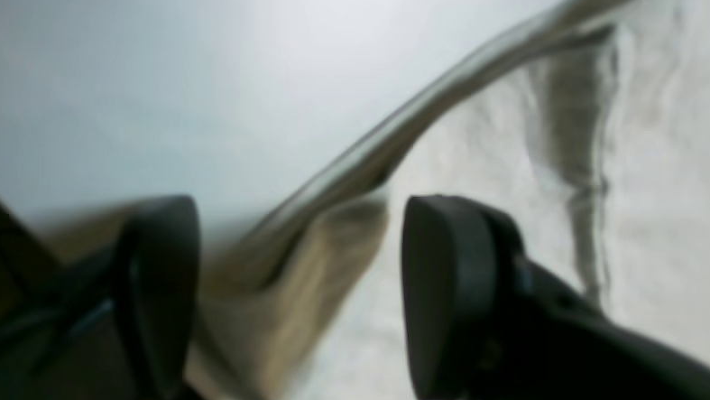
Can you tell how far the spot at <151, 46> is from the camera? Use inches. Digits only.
4.2
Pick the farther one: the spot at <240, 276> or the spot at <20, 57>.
spot at <240, 276>
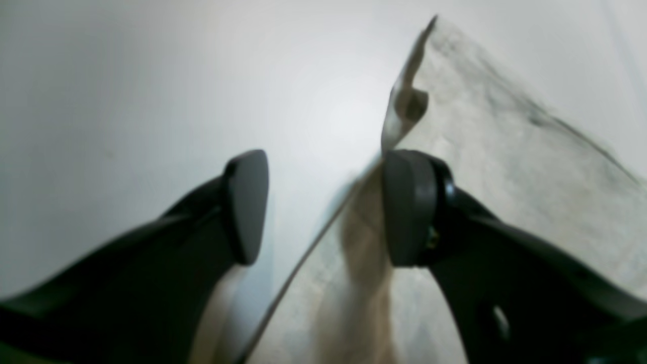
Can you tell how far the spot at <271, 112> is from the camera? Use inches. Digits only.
5.7
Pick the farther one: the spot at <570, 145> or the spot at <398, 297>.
spot at <570, 145>
